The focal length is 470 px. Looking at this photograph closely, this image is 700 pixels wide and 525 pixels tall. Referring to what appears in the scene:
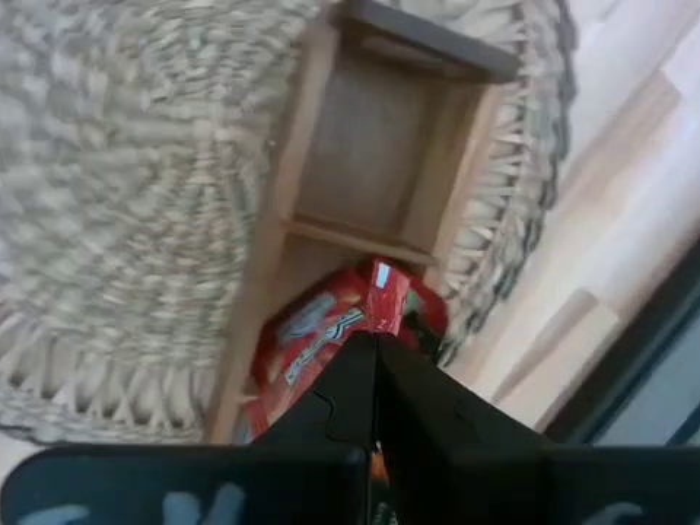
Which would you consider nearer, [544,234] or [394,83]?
[394,83]

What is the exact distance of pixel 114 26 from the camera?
0.20m

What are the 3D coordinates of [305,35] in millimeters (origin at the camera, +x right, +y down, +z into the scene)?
(-20, -103, 214)

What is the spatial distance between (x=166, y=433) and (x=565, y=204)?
10.00 inches

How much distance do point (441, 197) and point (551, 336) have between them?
143 mm

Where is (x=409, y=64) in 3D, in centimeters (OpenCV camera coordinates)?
(2.5, -8.3, 20.1)

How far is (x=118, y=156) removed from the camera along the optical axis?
0.21m

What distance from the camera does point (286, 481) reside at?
36mm

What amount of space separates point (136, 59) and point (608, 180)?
0.836ft

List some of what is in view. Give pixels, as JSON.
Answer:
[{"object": "red tea sachet", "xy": [340, 324]}]

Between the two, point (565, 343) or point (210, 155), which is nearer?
point (210, 155)

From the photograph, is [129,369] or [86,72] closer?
[86,72]

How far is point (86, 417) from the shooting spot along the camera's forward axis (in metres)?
0.23

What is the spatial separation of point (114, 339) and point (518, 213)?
0.22 metres

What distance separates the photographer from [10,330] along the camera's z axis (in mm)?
215

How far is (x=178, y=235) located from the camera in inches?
8.76

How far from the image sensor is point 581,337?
0.987 feet

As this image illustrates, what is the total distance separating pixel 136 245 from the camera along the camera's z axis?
21.9 cm
